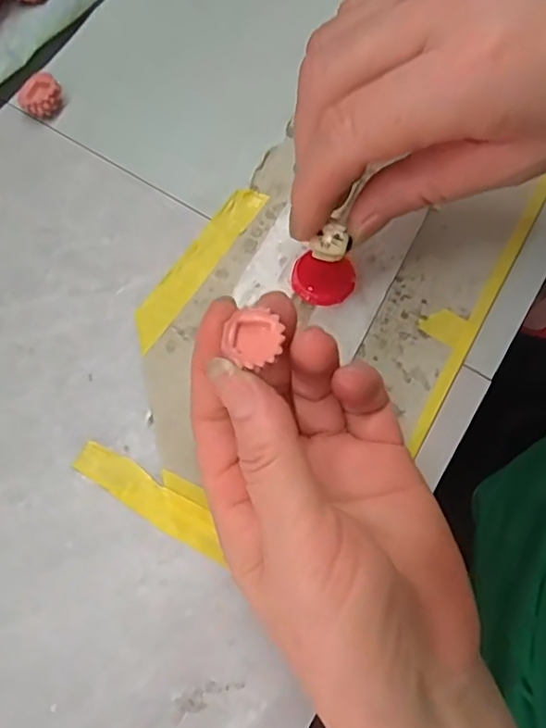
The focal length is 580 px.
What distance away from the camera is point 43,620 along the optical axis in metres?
0.215

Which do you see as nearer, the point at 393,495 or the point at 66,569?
the point at 393,495

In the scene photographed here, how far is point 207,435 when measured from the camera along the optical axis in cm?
19.9

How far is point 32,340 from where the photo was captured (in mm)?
246

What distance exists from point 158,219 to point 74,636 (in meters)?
0.177

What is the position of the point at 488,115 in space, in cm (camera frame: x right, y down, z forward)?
(6.0, -6.9, 16.1)

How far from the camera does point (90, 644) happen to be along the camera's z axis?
0.700 feet

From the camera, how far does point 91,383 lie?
0.242 m

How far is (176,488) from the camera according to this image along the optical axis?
8.93 inches

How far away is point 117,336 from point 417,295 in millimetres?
133

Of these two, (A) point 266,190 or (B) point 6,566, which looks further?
(A) point 266,190

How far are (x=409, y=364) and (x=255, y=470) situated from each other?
10.3 cm

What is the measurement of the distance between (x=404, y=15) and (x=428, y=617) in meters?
0.179

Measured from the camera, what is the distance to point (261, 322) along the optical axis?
0.179m

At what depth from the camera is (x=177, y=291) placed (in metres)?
0.252

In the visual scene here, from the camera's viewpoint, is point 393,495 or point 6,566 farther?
point 6,566

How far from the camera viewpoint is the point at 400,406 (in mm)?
240

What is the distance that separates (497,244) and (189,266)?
141 millimetres

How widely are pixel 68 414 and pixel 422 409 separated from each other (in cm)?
14.6

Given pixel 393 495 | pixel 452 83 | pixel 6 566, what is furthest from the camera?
pixel 6 566

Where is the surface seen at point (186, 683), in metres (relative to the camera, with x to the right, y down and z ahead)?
(-0.031, 0.116, 0.209)

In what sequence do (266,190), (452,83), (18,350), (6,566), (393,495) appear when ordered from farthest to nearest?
(266,190), (18,350), (6,566), (393,495), (452,83)

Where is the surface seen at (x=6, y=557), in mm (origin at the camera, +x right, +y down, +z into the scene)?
(-101, 74, 220)
